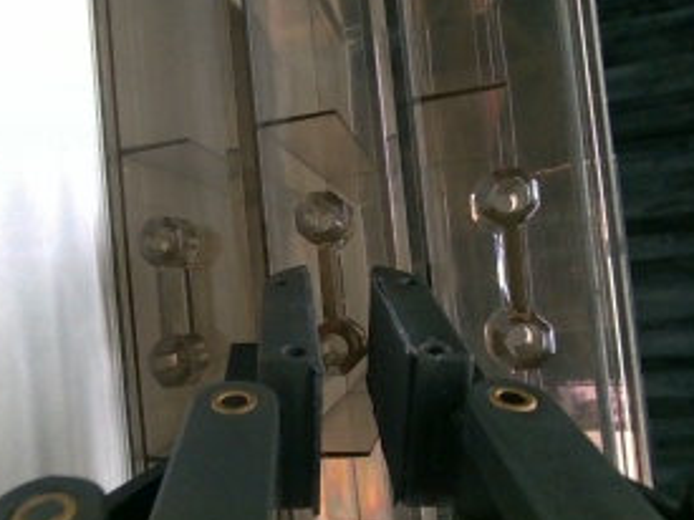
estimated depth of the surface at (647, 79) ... 172.3 cm
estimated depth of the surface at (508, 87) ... 10.8 cm
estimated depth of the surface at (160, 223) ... 10.9 cm
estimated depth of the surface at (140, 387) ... 11.7 cm
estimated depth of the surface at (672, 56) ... 170.7 cm
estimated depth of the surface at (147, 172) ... 11.9 cm
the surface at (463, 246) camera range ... 10.0 cm
